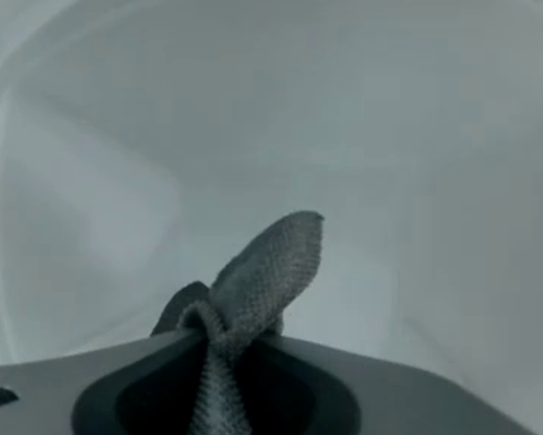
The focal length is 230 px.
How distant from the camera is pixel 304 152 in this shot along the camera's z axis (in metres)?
0.18

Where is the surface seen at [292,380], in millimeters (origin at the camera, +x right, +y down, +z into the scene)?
(9, 53, 66)

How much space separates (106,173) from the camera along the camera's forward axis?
0.17 metres

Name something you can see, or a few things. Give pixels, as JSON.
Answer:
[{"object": "cloth", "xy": [265, 262]}]

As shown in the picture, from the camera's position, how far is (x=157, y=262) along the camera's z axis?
0.618 ft

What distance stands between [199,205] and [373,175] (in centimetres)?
14.7

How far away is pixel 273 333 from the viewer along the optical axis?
0.09 metres

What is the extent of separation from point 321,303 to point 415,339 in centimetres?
10.4

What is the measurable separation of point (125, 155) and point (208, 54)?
11.5 centimetres

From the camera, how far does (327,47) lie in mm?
159

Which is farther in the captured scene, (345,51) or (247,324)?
(345,51)

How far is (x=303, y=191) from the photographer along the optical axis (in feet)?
0.61

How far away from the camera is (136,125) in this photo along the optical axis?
0.17 metres

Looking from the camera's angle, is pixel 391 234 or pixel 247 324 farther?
pixel 391 234

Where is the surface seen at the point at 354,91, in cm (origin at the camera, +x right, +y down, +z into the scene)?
(6.8, -9.8, 16.7)

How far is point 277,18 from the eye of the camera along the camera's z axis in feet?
0.52

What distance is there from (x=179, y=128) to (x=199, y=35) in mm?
86

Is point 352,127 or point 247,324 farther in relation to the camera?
point 352,127
